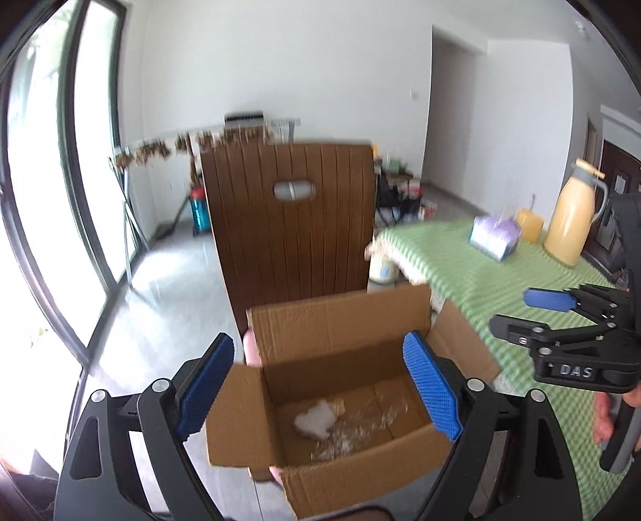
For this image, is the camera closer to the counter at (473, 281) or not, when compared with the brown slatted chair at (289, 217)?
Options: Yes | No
Yes
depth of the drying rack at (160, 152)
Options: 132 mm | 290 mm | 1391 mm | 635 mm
1391 mm
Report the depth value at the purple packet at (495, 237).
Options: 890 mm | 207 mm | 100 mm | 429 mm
429 mm
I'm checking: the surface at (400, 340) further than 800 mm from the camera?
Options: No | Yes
No
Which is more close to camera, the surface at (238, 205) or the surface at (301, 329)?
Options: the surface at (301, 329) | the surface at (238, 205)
the surface at (301, 329)
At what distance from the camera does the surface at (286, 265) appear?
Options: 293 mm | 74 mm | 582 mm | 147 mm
582 mm
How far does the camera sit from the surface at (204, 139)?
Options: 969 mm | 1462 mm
1462 mm
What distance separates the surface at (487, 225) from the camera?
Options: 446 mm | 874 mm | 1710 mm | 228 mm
446 mm
